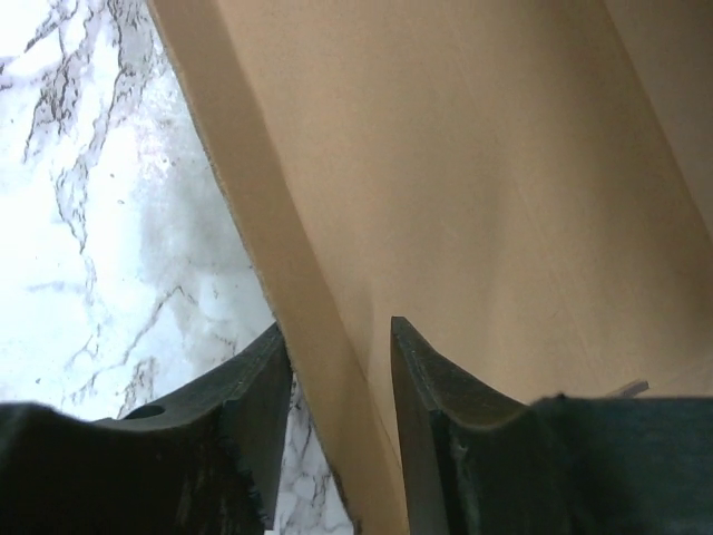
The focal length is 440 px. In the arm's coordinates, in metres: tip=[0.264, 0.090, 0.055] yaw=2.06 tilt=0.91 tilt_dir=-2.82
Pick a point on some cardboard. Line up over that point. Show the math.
Cardboard: pixel (457, 166)
Going straight down, the gripper lands at: (327, 318)
Offset right in the image: about 0.059 m
Offset up in the image: about 0.067 m
Image right, in the arm's axes = (cos(yaw), sin(yaw)) = (cos(2.06), sin(2.06)) = (-0.470, 0.883)
Image up, in the arm's axes = (-sin(yaw), cos(yaw)) = (-0.883, -0.470)
Move = offset right * image right + offset up * image up = 0.059 * (-0.470, 0.883) + 0.067 * (-0.883, -0.470) = (-0.087, 0.021) m
Target = tip + move = (0.264, 0.090) + (-0.087, 0.021) = (0.177, 0.111) m
Distance to move = sqrt((-0.087)^2 + 0.021^2) = 0.089 m
Lined up before moving (within 0.02 m)? 0.089 >= 0.02, so no
